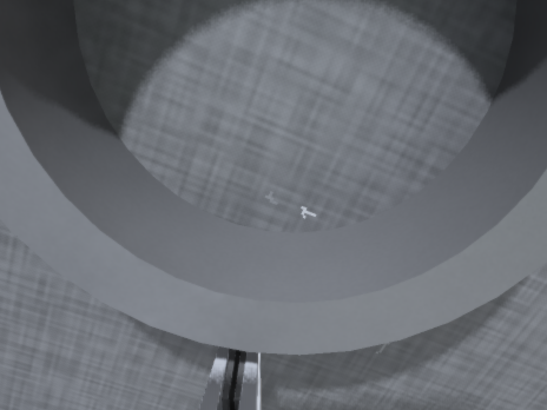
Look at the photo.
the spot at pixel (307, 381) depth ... 10.5 centimetres
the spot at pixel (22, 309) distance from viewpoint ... 10.0 centimetres
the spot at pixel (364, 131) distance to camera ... 7.9 centimetres
